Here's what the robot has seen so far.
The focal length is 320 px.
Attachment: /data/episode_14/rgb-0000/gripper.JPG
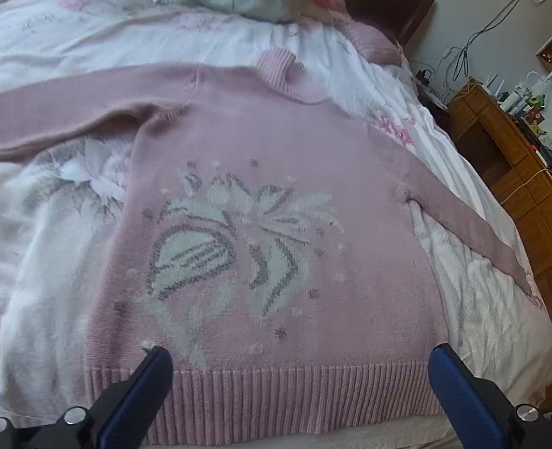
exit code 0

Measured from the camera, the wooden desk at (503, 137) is one hundred seventy-two centimetres away.
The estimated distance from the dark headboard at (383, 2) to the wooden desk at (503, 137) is one hundred nineteen centimetres.
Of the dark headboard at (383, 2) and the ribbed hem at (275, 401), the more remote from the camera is the dark headboard.
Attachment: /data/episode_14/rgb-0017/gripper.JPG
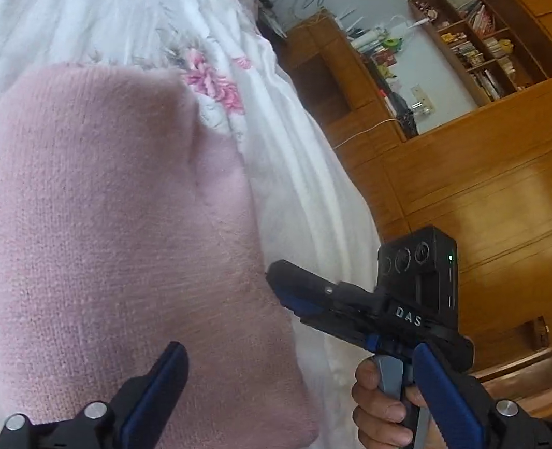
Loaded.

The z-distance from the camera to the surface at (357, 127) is one hundred seventy-five centimetres.
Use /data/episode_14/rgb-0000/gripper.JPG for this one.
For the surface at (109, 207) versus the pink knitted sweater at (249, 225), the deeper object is the pink knitted sweater at (249, 225).
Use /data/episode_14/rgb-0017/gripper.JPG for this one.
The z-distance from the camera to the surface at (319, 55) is one hundred ninety-one centimetres.
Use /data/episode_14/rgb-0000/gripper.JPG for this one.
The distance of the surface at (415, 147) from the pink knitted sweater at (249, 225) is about fifty-six centimetres.
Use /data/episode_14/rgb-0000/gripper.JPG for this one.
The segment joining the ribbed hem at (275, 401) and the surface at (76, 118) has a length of forty centimetres.
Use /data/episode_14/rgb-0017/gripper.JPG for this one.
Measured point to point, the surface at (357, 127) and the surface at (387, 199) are forty-six centimetres apart.
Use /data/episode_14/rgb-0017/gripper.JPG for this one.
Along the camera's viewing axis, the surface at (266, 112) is fifty-two centimetres out.
